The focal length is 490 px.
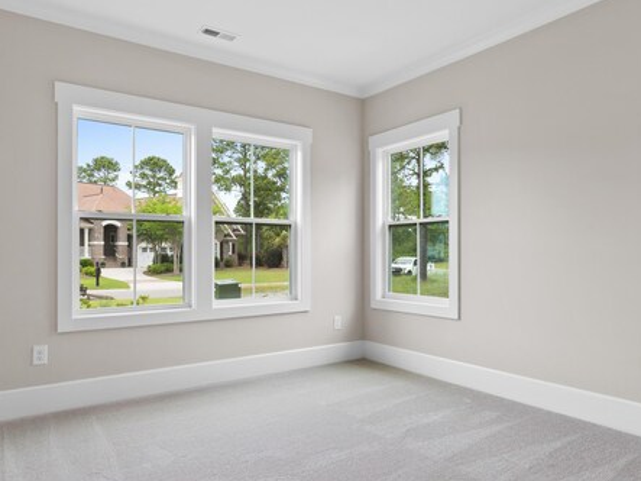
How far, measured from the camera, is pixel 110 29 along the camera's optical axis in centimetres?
357

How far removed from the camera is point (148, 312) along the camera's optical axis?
372 centimetres

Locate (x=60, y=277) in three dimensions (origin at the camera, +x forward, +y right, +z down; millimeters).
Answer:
(3313, -1783, 255)

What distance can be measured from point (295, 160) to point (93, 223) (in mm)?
1896

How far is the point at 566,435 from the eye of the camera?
9.48 feet

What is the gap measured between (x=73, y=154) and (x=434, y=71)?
9.72ft

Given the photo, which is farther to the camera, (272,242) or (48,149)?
(272,242)

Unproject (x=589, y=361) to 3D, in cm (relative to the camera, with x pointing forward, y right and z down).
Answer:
(316, 173, 78)

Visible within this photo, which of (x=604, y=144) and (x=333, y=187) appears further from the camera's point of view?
(x=333, y=187)

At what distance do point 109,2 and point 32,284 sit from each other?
1.94 metres

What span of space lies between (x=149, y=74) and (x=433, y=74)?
7.67 feet

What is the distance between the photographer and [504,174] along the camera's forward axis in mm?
3726

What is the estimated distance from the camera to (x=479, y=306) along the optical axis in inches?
152

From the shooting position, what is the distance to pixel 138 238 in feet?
12.3

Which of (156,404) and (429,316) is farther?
(429,316)

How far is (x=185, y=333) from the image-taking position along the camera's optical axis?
12.7 ft

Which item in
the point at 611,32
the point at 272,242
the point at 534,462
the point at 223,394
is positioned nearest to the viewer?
the point at 534,462

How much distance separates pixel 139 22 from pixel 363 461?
3.29 m

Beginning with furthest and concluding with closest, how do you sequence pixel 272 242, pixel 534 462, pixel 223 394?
pixel 272 242, pixel 223 394, pixel 534 462

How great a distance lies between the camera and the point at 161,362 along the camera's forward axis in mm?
3735

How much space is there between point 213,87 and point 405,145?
181cm

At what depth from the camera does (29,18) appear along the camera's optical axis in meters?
3.29

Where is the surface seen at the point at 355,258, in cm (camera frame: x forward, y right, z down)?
(494, 35, 19)
